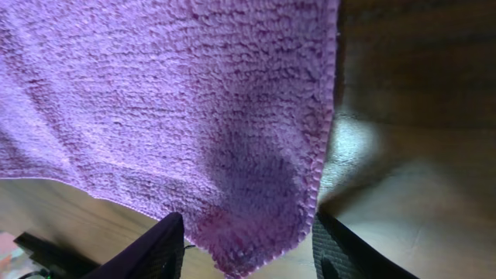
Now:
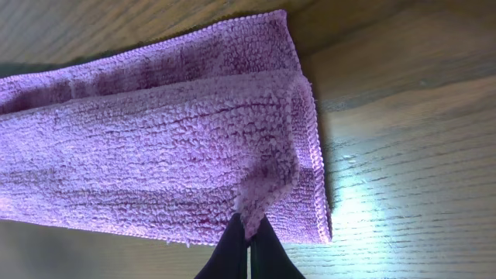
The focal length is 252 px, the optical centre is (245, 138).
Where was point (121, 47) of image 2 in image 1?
out of view
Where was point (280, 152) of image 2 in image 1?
moved
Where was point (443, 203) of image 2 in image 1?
out of view
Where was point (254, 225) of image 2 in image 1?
on the gripper
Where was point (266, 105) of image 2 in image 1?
moved
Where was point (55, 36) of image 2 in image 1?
out of view
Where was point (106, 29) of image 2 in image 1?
out of view
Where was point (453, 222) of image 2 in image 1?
out of view
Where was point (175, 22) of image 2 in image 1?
out of view
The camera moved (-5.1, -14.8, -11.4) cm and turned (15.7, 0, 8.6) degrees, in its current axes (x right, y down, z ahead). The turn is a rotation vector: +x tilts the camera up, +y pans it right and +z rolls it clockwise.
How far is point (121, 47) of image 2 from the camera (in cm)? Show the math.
Match in image 1: out of view, so can't triangulate
Estimated depth ≈ 14.8 cm
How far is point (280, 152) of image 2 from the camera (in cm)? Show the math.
Match in image 1: it moved, so can't triangulate
Estimated depth ≈ 10.0 cm
